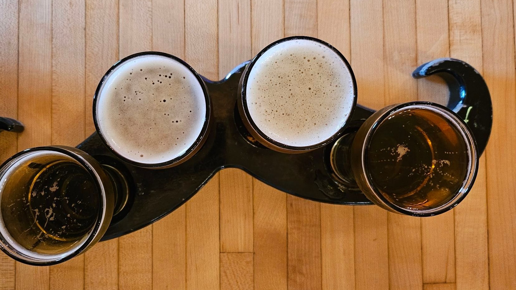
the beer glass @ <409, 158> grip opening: 3 inches
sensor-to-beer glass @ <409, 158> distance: 14 inches
